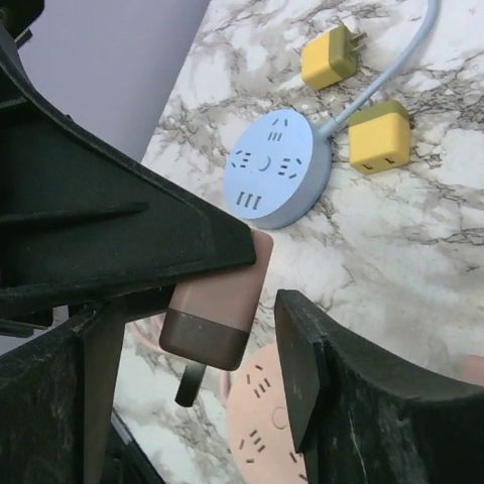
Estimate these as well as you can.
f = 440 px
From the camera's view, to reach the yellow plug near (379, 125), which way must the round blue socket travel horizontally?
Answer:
right
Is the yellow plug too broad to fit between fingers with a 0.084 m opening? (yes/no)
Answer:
no
